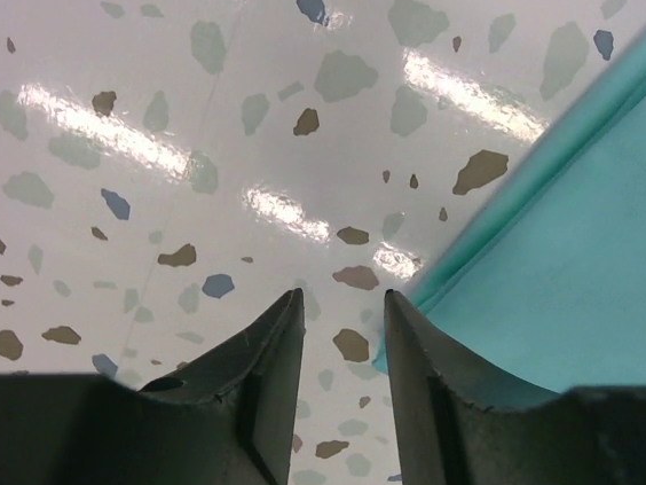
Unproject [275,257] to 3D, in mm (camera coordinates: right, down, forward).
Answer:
(-21, 7, 206)

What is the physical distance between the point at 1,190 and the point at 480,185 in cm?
20.8

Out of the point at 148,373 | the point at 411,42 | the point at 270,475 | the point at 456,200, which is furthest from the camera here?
the point at 148,373

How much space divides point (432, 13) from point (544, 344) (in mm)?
153

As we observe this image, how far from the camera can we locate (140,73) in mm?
180

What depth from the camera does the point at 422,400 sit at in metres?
0.076

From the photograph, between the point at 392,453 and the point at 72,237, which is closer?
the point at 72,237

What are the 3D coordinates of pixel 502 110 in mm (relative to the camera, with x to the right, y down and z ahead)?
(71, -52, 173)

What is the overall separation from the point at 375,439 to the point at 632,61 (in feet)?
0.700

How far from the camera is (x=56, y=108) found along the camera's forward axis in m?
0.188

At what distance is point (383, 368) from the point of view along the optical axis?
225 millimetres

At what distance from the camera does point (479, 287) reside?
19.5cm

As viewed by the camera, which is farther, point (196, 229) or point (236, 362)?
point (196, 229)

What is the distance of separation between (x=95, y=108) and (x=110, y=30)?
3.1 centimetres

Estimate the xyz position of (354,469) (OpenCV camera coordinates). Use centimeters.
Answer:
(1.8, 13.0, 25.5)

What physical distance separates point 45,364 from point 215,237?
12.3 centimetres

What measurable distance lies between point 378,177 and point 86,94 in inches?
4.82

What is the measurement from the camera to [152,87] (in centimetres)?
18.2

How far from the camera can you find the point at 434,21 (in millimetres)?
163

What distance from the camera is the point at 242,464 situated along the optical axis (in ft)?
0.216

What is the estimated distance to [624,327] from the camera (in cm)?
19.9

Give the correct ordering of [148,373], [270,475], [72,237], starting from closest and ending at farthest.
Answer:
1. [270,475]
2. [72,237]
3. [148,373]
